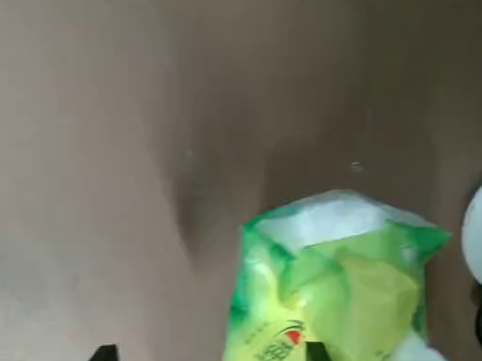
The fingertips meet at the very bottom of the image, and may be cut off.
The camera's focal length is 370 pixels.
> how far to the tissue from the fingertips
approximately 5.3 cm
